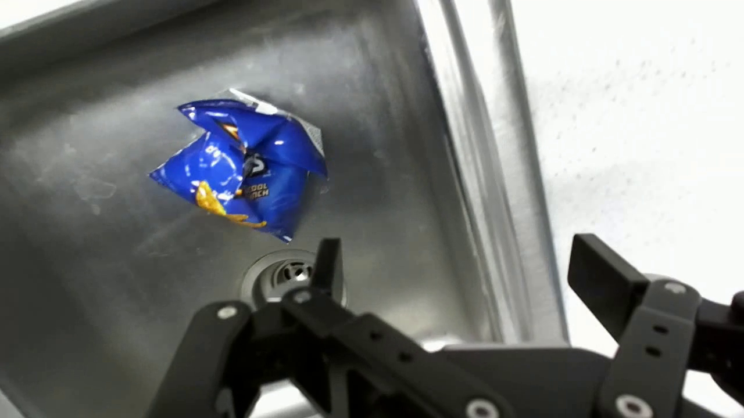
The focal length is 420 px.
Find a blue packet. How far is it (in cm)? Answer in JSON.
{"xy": [239, 172], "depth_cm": 32.7}
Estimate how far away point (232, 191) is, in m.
0.331
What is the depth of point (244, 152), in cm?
32.1
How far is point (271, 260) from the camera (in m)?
0.438
